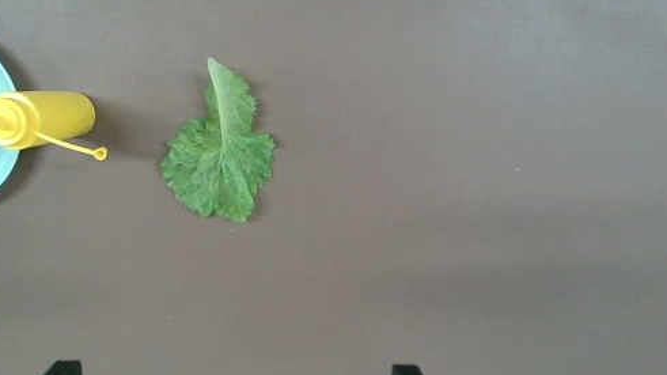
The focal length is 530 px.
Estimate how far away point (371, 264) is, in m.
0.596
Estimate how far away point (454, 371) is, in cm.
62.0
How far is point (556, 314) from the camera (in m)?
0.606
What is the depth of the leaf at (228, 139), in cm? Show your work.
True size ≈ 14.1 cm
Edges: (194, 211), (250, 94)
Apparent size = √((250 - 194)² + (211 - 94)²) = 130 px
Distance from the camera = focal length × true size / apparent size = 530 × 14.1 / 130 = 57.5 cm
